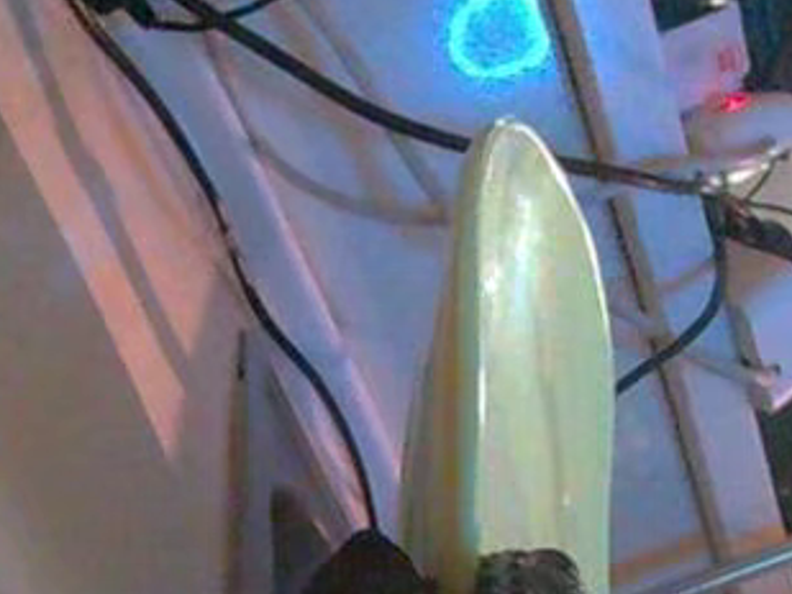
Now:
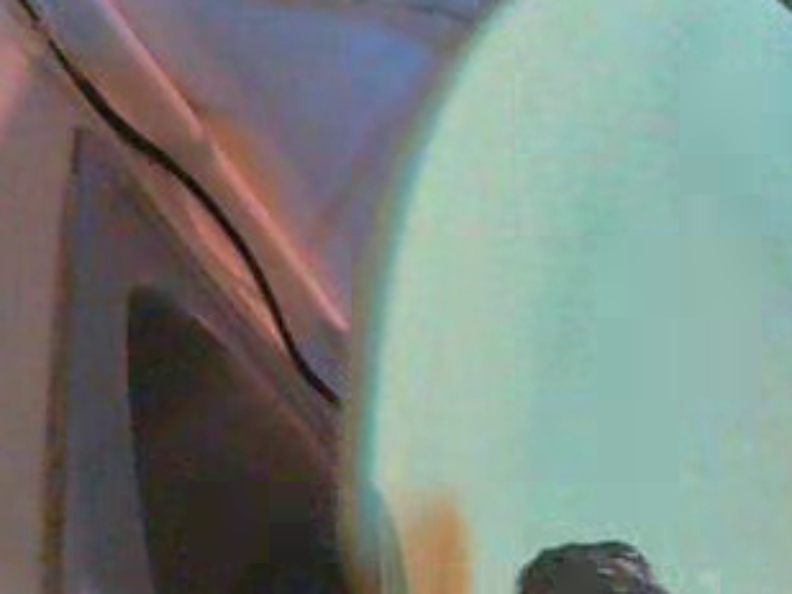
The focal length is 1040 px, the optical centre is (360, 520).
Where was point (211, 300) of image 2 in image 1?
[322, 499]
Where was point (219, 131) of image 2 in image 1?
[354, 345]
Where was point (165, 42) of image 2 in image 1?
[325, 262]
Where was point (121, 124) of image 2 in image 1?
[271, 324]
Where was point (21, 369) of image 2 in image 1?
[205, 578]
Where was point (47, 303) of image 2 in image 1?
[220, 509]
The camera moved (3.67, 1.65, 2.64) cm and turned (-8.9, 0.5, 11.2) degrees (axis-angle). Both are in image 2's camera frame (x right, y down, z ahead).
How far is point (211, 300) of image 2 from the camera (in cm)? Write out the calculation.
Same point in image 1: (322, 499)
Lens distortion: small
Without the rotation = (322, 499) rotated by (8.9, -0.5, -11.2) degrees = (293, 345)
Disparity in x = 293 − 211 = 82 px
Pixels from centre = 293 − 360 = -67 px
Depth = (focal length × move right − pixels from centre × move ahead) ÷ disparity = (1040 × 3.67 − (-67) × 2.64) ÷ 82 = (3816.8 − (-176.88)) ÷ 82 = 3993.68 ÷ 82 = 48.7 cm
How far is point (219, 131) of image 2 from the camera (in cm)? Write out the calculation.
Same point in image 1: (354, 345)
Lens distortion: small
Without the rotation = (354, 345) rotated by (8.9, -0.5, -11.2) degrees = (293, 180)
Disparity in x = 293 − 219 = 74 px
Pixels from centre = 293 − 360 = -67 px
Depth = (focal length × move right − pixels from centre × move ahead) ÷ disparity = (1040 × 3.67 − (-67) × 2.64) ÷ 74 = (3816.8 − (-176.88)) ÷ 74 = 3993.68 ÷ 74 = 54.0 cm
